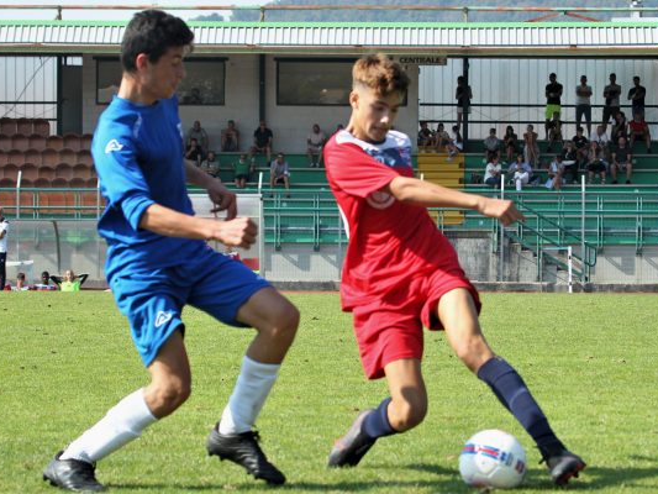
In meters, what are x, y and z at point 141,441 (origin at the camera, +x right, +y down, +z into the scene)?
(-1.07, 1.11, 8.05)

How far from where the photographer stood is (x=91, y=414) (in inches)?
371

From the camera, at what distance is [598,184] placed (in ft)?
120

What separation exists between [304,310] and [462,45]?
1909 cm

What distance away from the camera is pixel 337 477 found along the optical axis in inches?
269

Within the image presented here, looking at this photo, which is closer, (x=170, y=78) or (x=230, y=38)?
(x=170, y=78)

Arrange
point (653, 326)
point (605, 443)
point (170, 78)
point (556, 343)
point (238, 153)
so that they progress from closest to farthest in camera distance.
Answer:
point (170, 78)
point (605, 443)
point (556, 343)
point (653, 326)
point (238, 153)

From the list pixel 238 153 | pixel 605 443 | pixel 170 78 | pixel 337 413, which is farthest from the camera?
pixel 238 153

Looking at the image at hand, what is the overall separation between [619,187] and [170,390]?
31351 millimetres

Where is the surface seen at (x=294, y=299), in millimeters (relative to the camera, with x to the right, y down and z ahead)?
(-633, 961, 25909)

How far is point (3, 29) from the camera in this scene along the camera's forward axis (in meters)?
40.2

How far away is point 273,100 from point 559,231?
10.7 metres

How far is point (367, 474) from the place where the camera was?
6898 mm

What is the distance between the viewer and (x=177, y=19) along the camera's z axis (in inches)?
247

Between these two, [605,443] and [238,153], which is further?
[238,153]

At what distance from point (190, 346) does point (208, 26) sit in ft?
86.7

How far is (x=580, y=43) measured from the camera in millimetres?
38911

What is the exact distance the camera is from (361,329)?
692 centimetres

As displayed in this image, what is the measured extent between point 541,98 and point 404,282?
3736 centimetres

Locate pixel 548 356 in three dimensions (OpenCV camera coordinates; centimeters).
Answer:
(211, 105, 1359)

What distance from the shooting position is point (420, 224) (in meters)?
6.88

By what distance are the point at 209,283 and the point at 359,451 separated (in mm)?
1258
